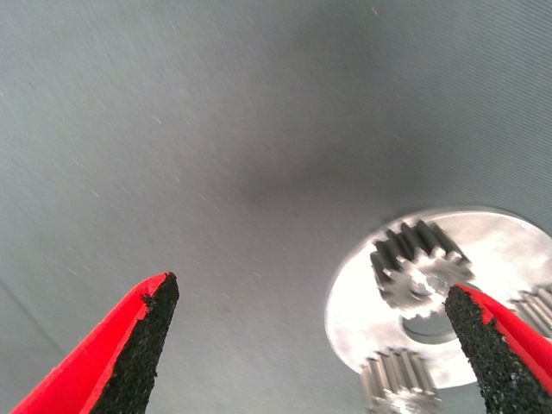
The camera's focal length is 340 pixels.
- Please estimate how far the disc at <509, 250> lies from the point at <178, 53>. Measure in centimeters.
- roughly 19.0 cm
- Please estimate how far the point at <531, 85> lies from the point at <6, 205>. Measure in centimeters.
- roughly 25.4 cm
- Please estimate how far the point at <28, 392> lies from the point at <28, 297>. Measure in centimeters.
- roughly 9.2 cm
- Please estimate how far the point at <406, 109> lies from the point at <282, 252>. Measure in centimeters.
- roughly 9.3 cm
